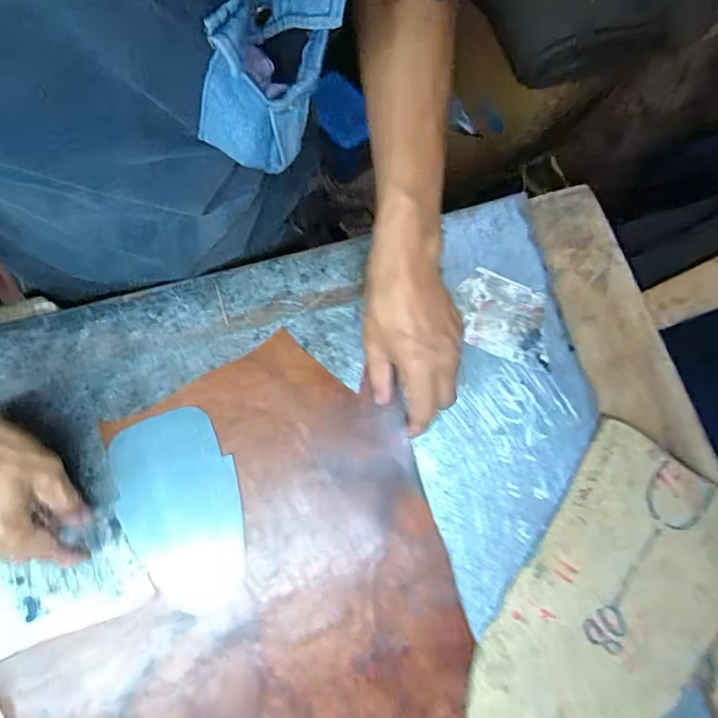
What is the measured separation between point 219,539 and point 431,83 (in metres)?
0.388

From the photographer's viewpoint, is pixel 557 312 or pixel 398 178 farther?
pixel 557 312

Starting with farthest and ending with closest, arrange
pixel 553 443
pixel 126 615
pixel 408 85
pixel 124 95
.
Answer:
pixel 553 443 > pixel 126 615 > pixel 408 85 > pixel 124 95

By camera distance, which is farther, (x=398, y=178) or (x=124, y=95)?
(x=398, y=178)

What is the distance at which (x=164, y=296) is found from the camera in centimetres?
42.7

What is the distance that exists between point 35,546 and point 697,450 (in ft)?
1.787

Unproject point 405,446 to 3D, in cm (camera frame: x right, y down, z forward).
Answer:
(3.8, 7.6, 42.8)

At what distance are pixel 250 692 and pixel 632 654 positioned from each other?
1.015 ft

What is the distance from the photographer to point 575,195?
0.496 meters

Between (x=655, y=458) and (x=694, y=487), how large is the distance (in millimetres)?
38

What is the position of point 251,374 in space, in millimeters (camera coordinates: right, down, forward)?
(-100, 13, 427)

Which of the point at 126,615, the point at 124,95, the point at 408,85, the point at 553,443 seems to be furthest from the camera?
the point at 553,443

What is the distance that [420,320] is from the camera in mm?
358

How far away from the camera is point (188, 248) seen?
1.219 ft

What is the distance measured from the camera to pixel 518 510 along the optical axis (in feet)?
1.418

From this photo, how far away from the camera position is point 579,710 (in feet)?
1.327

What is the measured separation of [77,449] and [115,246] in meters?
0.185

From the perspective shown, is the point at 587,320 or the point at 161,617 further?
the point at 587,320

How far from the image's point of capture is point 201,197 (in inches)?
12.24

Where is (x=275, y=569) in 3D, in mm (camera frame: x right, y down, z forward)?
(-73, 176, 399)

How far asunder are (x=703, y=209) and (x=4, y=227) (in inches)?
21.95

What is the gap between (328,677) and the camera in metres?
0.389

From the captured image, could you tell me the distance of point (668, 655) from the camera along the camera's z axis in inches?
16.38
